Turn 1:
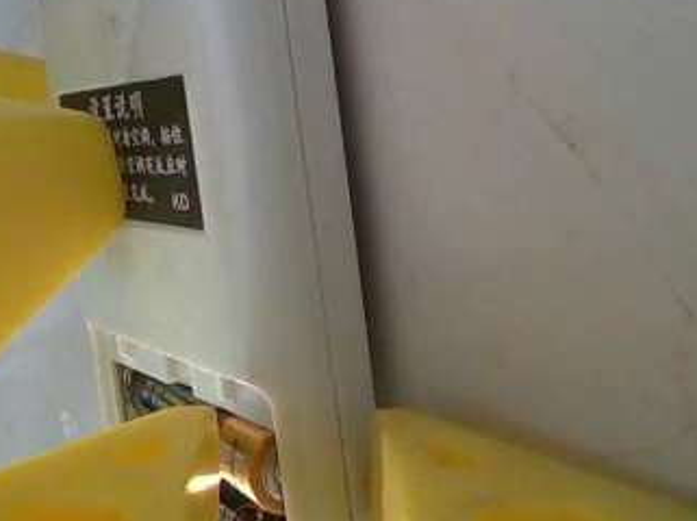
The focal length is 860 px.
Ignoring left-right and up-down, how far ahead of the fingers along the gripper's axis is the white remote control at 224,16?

15 mm.

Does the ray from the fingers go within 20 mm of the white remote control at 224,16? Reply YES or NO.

NO.

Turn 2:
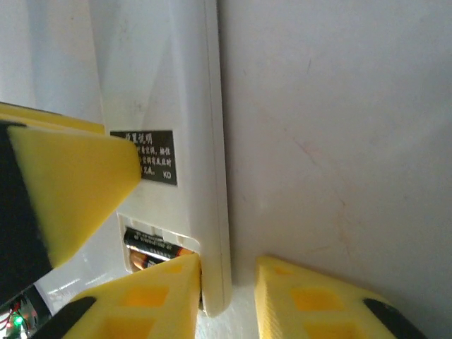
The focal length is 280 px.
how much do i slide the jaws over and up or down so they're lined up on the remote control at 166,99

Left 19 mm, up 54 mm.

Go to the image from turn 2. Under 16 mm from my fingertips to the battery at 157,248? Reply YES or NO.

NO.

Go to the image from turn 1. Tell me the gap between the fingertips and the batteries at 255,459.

5 mm.

